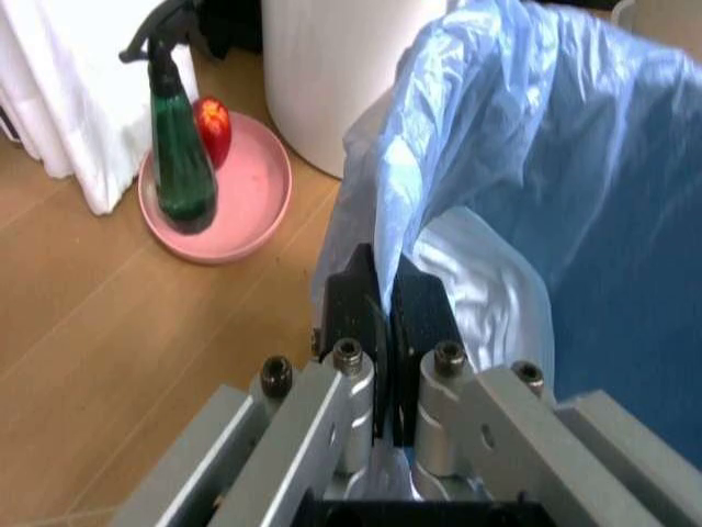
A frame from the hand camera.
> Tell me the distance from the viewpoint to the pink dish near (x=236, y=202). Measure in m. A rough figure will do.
0.53 meters.
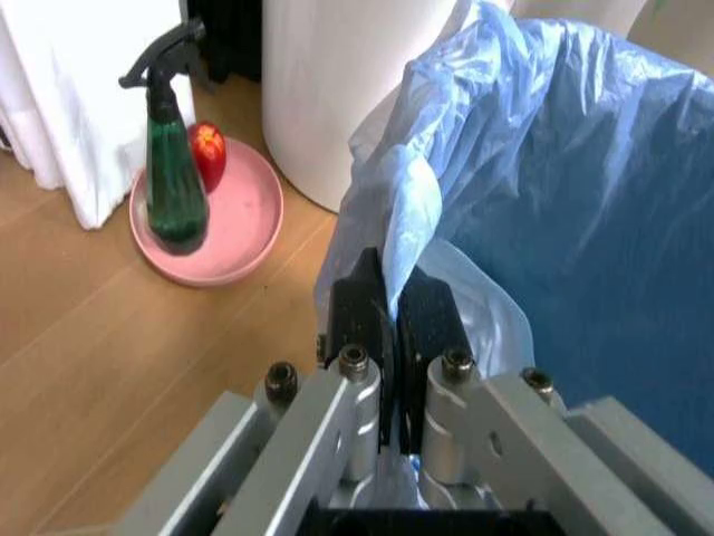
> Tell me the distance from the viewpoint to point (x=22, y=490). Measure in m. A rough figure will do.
0.36 meters.
